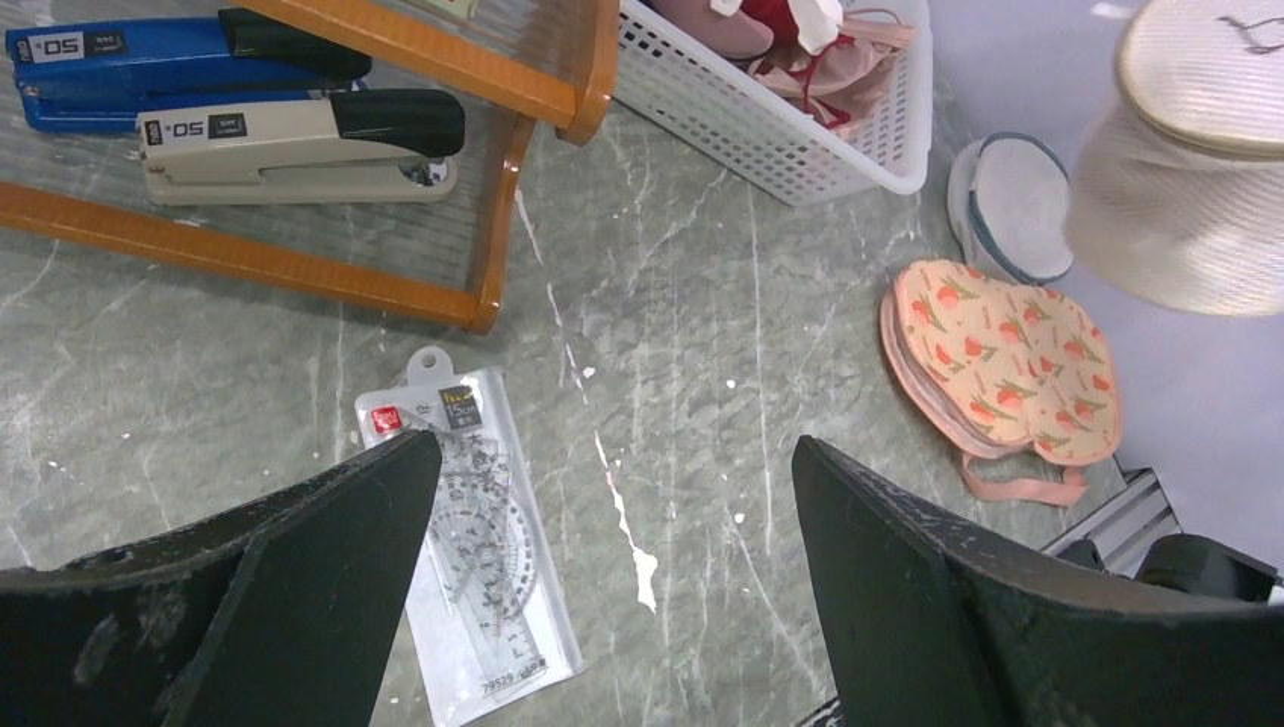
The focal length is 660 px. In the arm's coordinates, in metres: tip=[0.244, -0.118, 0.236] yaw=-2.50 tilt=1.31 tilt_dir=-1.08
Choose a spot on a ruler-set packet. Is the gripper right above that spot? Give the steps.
Ruler-set packet: at (470, 546)
Where the gripper would land: (416, 545)
Offset right in the picture ~ 0.027 m
Offset up in the picture ~ 0.001 m
Picture right, in the arm's axes = (cos(yaw), sin(yaw)) = (cos(-2.50), sin(-2.50)) = (-0.801, -0.598)
Picture up, in the arm's axes = (-sin(yaw), cos(yaw)) = (0.598, -0.801)
Move = offset right * picture right + offset up * picture up = 0.027 * (-0.801, -0.598) + 0.001 * (0.598, -0.801) = (-0.021, -0.017) m
New position = tip + move = (0.244, -0.118) + (-0.021, -0.017) = (0.223, -0.135) m
Distance to move = sqrt((-0.021)**2 + (-0.017)**2) = 0.027 m
Lined up (within 0.02 m)? 0.027 >= 0.02, so no
